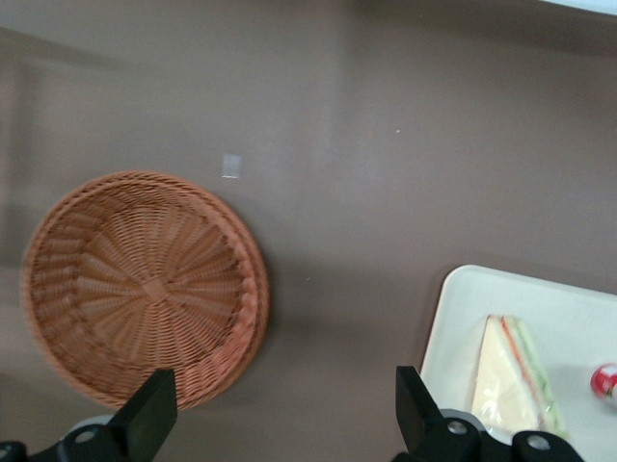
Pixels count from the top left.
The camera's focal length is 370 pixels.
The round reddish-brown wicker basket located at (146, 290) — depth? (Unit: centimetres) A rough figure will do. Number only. 49
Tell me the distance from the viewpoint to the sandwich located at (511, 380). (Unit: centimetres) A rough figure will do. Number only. 48
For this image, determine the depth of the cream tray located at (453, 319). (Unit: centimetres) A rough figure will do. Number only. 50
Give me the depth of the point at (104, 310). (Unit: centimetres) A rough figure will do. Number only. 49
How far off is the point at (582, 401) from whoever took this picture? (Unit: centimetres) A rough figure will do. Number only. 50
